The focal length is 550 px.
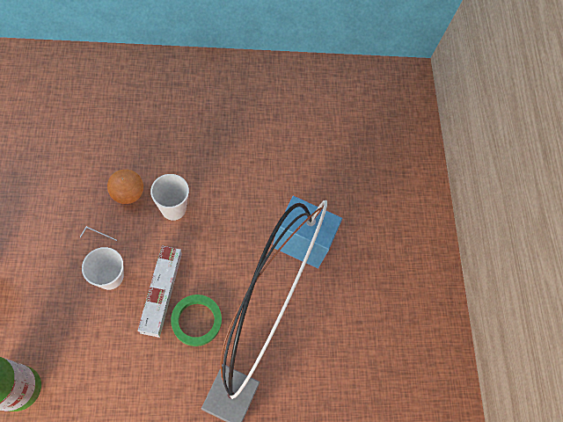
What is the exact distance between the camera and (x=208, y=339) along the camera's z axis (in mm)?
1145

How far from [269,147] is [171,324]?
492mm

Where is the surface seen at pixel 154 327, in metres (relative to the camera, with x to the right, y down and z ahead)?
(-0.263, 0.241, 1.133)

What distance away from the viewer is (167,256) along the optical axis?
1193 millimetres

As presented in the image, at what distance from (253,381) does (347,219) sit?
1.461 feet

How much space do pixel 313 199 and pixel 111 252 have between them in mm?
480

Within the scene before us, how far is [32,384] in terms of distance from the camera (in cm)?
105.2

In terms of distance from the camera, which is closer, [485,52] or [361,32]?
[485,52]

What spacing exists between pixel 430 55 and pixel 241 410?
1.048 metres

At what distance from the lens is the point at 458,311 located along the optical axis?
124.8 cm

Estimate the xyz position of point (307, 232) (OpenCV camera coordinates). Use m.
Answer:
(0.054, 0.045, 1.133)

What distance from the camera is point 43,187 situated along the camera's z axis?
4.136 ft

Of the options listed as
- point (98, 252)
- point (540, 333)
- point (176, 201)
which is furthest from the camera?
point (176, 201)

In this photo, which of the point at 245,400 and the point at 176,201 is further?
the point at 176,201

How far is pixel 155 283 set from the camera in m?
1.167

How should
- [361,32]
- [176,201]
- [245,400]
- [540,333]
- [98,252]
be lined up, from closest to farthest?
1. [540,333]
2. [245,400]
3. [98,252]
4. [176,201]
5. [361,32]

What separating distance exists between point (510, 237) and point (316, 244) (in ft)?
1.252

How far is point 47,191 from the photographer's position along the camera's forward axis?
125.8 centimetres

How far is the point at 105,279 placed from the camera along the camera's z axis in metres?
1.191

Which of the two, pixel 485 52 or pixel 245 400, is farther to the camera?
pixel 485 52

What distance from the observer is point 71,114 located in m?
1.338

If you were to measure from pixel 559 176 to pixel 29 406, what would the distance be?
3.530ft

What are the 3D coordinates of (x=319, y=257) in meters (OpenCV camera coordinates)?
(0.083, 0.100, 1.183)
